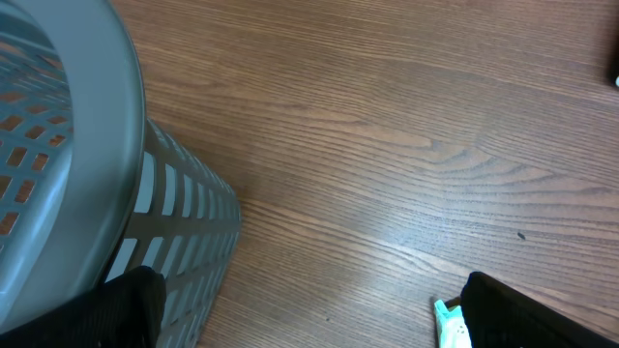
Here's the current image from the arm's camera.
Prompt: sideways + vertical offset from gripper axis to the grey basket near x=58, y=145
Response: 25.3 centimetres to the left, 3.8 centimetres down

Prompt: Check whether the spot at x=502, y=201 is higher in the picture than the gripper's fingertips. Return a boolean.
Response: True

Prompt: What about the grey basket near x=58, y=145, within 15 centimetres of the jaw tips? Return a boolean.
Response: False

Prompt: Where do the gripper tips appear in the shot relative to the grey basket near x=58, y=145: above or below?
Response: Below

